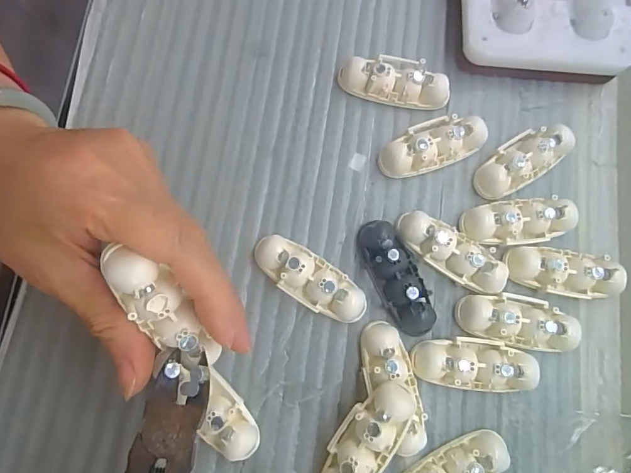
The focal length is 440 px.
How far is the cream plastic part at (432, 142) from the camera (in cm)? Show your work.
Endpoints: (377, 164), (487, 127)
True size: about 6.4 cm
Size in the image = sqrt((487 - 377)^2 + (164 - 127)^2) = 116 px
Depth = focal length * true size / size in the image = 440 * 6.4 / 116 = 24.3 cm
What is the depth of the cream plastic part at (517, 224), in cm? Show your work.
Endpoints: (457, 227), (579, 217)
True size: about 6.6 cm
Size in the image = sqrt((579 - 457)^2 + (227 - 217)^2) = 122 px
Depth = focal length * true size / size in the image = 440 * 6.6 / 122 = 23.8 cm
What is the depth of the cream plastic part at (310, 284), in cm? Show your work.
Endpoints: (257, 243), (363, 316)
True size: about 6.6 cm
Size in the image = sqrt((363 - 257)^2 + (316 - 243)^2) = 129 px
Depth = focal length * true size / size in the image = 440 * 6.6 / 129 = 22.5 cm
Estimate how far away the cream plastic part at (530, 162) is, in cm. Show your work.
Endpoints: (475, 191), (571, 130)
True size: about 6.3 cm
Size in the image = sqrt((571 - 475)^2 + (191 - 130)^2) = 114 px
Depth = focal length * true size / size in the image = 440 * 6.3 / 114 = 24.3 cm
